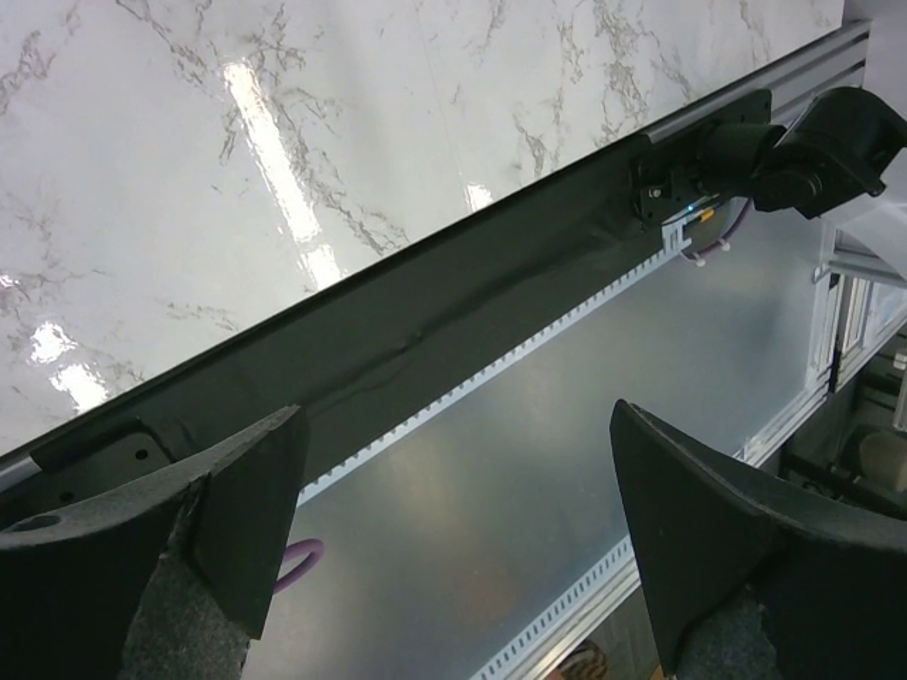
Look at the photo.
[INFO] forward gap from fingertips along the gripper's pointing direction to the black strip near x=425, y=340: 7.0 inches.
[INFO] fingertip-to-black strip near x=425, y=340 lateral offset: Left by 0.9 inches.
